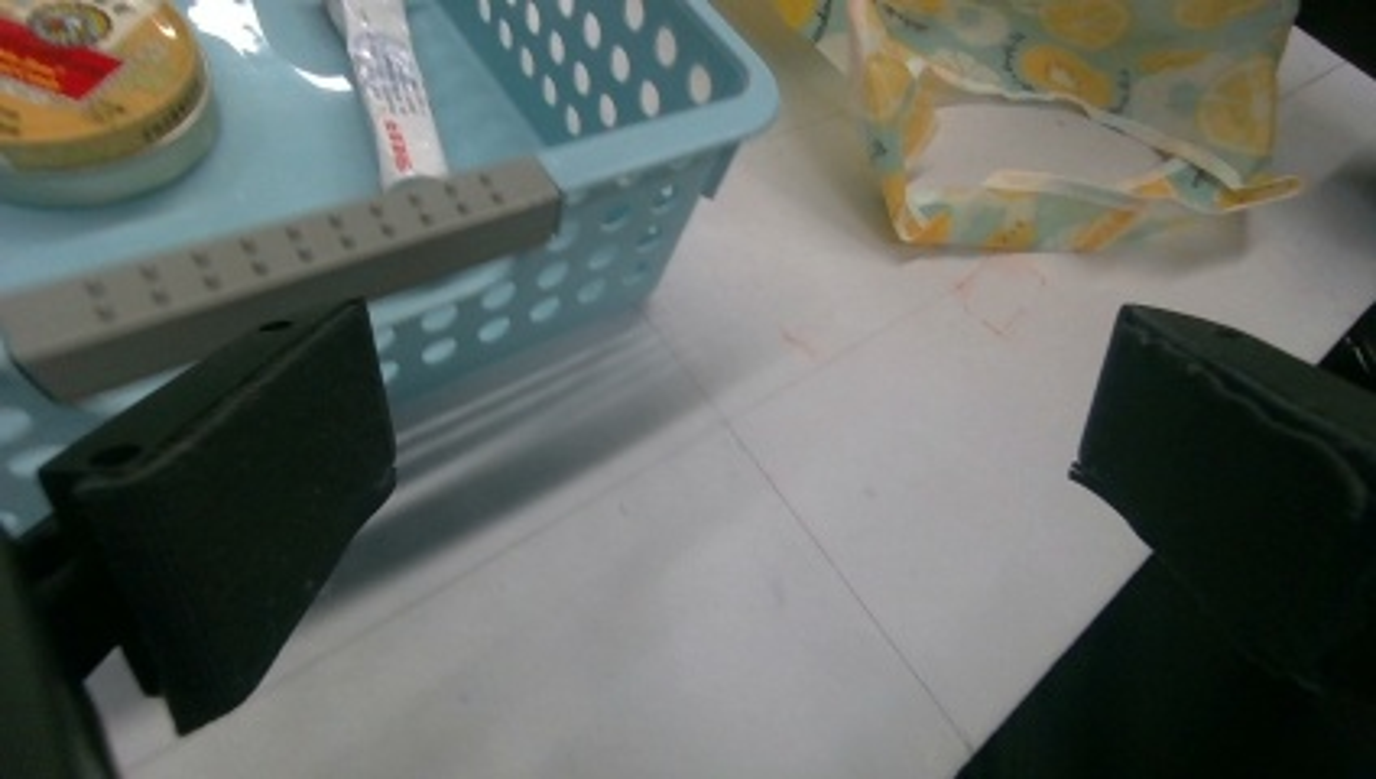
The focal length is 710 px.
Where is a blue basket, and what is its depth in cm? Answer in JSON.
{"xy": [614, 89], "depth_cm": 20.2}
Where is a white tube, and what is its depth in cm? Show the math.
Pixel: (387, 98)
Opposite edges: (360, 95), (420, 79)
Apparent span = √((420 - 360)² + (95 - 79)²) = 62 px
True span ≈ 1.9 cm
Depth = focal length · true span / apparent span = 710 · 1.9 / 62 = 21.8 cm
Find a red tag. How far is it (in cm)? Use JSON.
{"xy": [60, 69], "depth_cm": 18.1}
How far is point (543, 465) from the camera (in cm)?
19.2
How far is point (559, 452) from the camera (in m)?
0.195
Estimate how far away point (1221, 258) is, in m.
0.325
